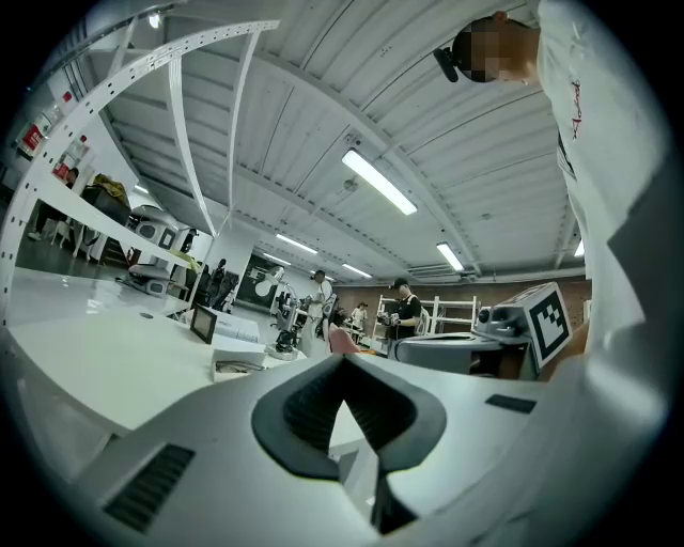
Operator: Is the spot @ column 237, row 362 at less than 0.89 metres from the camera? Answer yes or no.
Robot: yes
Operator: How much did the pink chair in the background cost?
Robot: Can't tell from the photo.
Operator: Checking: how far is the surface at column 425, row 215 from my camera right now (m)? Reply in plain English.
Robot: Somewhere near 2.47 metres.
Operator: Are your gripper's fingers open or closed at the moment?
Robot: Closed, with the tips together.
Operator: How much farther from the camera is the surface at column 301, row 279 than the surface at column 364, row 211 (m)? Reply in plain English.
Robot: The surface at column 301, row 279 sits 1.99 metres further back.
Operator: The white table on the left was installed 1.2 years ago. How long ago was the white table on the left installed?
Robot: The white table on the left was installed 1.2 years ago.
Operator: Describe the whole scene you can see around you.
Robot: This is a wide fisheye view of a large indoor workspace with a white ribbed ceiling and long strip lights. A white table and shelf frame are on the left, and a person in a white top is close by on the right. More people and equipment are visible in the background.
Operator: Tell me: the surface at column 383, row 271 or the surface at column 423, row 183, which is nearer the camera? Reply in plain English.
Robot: Looks like the surface at column 423, row 183.
